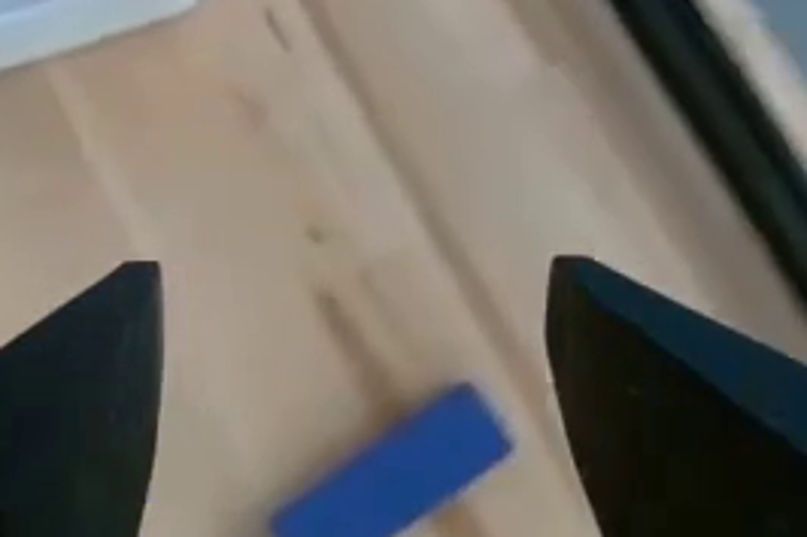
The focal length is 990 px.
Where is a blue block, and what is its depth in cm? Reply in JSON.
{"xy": [392, 486], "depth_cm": 29.5}
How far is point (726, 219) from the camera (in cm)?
33.1
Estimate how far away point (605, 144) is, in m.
0.337
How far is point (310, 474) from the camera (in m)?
0.309
